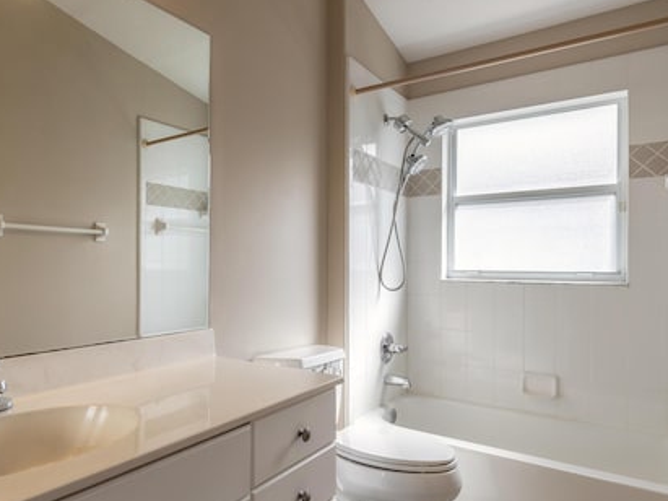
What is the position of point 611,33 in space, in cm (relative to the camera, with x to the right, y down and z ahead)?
(102, -81, 185)

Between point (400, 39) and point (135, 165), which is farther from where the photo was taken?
point (400, 39)

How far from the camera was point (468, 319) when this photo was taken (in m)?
2.77

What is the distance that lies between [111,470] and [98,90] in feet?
3.33

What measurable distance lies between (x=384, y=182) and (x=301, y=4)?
102cm

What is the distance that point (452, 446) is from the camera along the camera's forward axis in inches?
82.3

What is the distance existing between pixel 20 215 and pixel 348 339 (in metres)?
1.51

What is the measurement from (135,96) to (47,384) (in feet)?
2.75

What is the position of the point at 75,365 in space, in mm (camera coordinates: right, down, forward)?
(-662, 293, 1117)

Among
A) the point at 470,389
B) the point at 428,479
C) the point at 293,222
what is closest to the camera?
the point at 428,479

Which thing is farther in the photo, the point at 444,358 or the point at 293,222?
the point at 444,358

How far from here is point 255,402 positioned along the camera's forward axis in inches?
39.8

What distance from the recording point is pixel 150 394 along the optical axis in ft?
3.51

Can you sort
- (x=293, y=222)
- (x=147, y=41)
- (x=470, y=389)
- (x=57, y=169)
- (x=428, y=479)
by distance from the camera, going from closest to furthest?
1. (x=57, y=169)
2. (x=147, y=41)
3. (x=428, y=479)
4. (x=293, y=222)
5. (x=470, y=389)

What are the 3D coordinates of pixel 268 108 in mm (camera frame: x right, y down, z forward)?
(-266, -567, 1842)

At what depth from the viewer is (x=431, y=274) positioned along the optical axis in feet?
9.50

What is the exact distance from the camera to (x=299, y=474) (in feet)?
3.63

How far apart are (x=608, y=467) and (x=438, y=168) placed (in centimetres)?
180

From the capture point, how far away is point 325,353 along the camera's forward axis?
1.94 meters

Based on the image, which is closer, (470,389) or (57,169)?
(57,169)

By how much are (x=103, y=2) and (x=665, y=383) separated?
9.15ft

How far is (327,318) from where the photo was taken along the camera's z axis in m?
2.22

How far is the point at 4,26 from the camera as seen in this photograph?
102cm
